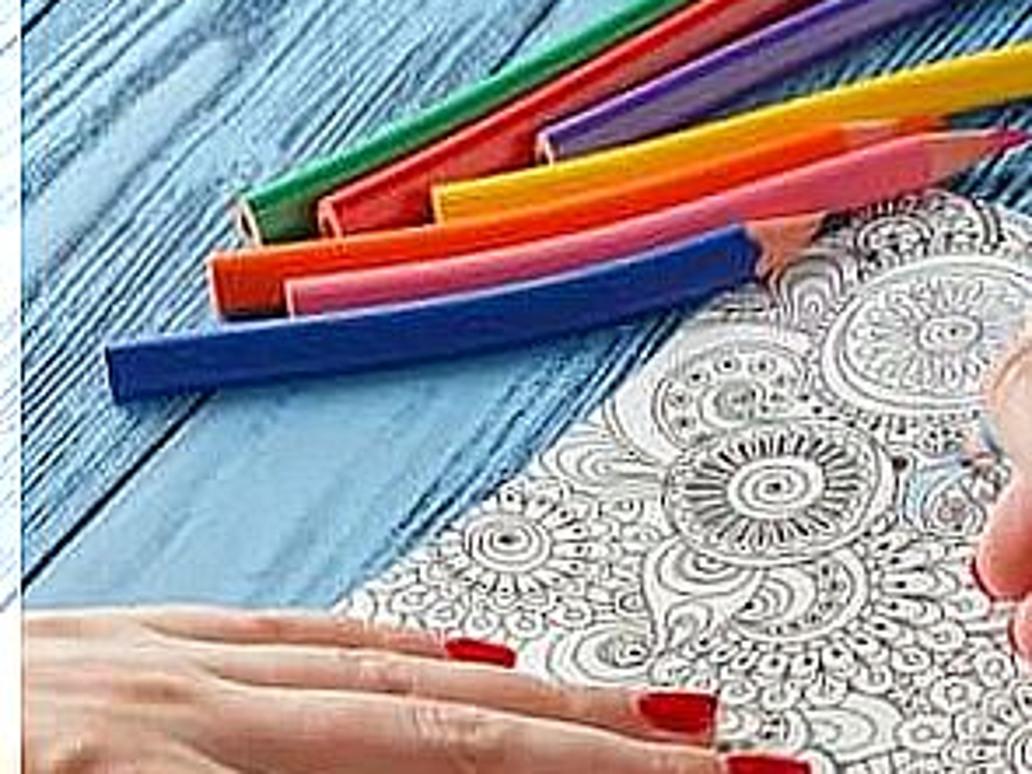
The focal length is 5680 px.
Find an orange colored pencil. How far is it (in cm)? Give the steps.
Location: (550, 218)
Edge pixels: (215, 288), (935, 120)
Apparent span = sqrt((935 - 215)**2 + (288 - 120)**2) = 739 px
True span ~ 14.6 cm
Distance from the camera = focal length * true span / apparent span = 5680 * 14.6 / 739 = 112.2 cm
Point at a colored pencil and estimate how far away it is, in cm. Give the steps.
Location: (659, 229)
Edge pixels: (295, 306), (1023, 138)
Apparent span = sqrt((1023 - 295)**2 + (306 - 138)**2) = 747 px
True span ~ 14.9 cm
Distance from the camera = focal length * true span / apparent span = 5680 * 14.9 / 747 = 113.3 cm
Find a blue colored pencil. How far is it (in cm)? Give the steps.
Location: (456, 316)
Edge pixels: (113, 387), (813, 232)
Apparent span = sqrt((813 - 113)**2 + (387 - 232)**2) = 717 px
True span ~ 14.0 cm
Distance from the camera = focal length * true span / apparent span = 5680 * 14.0 / 717 = 110.9 cm
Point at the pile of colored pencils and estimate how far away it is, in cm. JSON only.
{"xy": [631, 155], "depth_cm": 114.0}
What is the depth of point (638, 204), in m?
1.13
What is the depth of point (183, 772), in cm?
99.7
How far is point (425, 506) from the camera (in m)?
1.08
